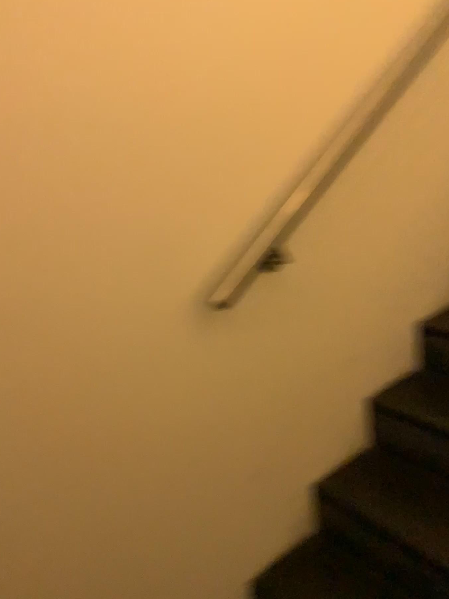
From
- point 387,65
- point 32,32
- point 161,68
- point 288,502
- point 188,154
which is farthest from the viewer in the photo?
point 288,502

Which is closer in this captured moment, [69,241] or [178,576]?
[69,241]

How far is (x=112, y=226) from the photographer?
103 centimetres

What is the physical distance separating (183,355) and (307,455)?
1.91 ft

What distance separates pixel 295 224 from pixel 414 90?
0.68 m

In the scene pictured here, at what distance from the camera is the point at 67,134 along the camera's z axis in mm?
943

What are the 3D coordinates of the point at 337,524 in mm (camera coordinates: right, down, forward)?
(321, 637, 1497)

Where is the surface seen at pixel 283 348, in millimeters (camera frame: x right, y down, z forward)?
(155, 129, 1397)

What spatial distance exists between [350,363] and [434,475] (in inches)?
15.2

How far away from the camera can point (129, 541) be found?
1196 mm

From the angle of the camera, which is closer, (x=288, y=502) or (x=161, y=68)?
(x=161, y=68)

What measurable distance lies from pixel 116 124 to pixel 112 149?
0.16 feet

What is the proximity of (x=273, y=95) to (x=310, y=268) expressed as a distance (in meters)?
0.45

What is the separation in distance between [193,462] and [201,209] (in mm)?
603

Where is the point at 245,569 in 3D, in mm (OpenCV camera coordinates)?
(59, 750, 1472)

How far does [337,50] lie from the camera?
1.32 meters

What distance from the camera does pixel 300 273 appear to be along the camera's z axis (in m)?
1.39

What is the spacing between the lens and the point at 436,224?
1786mm

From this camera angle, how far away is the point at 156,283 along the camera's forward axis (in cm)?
112

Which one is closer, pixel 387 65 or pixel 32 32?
pixel 32 32

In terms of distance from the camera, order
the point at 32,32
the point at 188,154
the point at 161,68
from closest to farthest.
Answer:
the point at 32,32 < the point at 161,68 < the point at 188,154

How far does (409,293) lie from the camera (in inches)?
68.6

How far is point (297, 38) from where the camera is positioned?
124 centimetres
